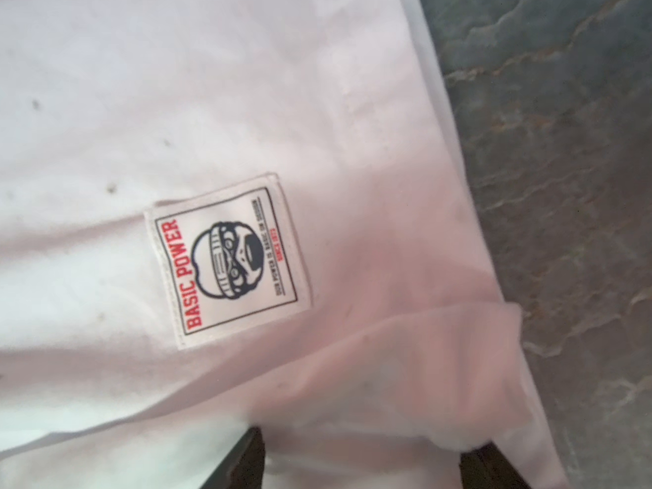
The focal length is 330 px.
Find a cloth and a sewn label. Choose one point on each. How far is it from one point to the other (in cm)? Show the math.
Cloth: at (92, 95), depth: about 9.6 cm
Sewn label: at (224, 235), depth: about 9.8 cm
Gap in the image plane: about 5.3 cm
Depth gap = 9.8 - 9.6 = 0.2 cm
Straight-line distance = sqrt(gap in the image plane^2 + depth gap^2) = sqrt(5.3^2 + 0.2^2) = 5.3 cm
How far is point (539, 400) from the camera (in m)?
0.108
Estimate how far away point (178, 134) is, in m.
0.097
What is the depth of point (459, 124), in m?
0.110
